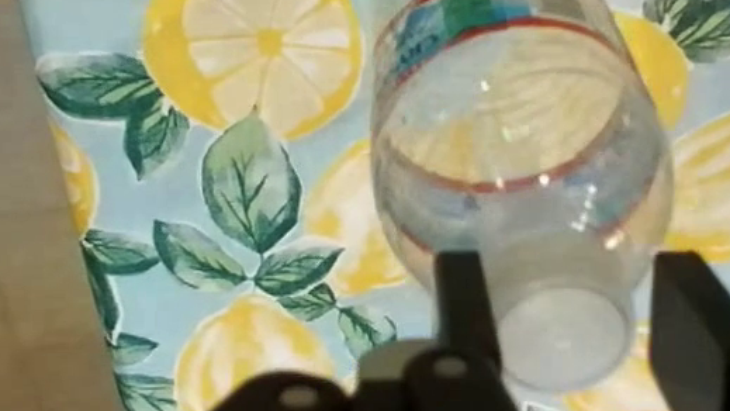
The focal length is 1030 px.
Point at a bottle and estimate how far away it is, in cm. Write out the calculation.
Location: (516, 133)
Opposite edges: (372, 130), (663, 130)
Apparent size = 663 - 372 = 291 px
True size ≈ 5.9 cm
Distance from the camera = focal length · true size / apparent size = 1030 · 5.9 / 291 = 20.9 cm
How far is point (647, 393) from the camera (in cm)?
48.2
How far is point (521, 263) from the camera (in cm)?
17.9
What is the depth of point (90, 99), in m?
0.362
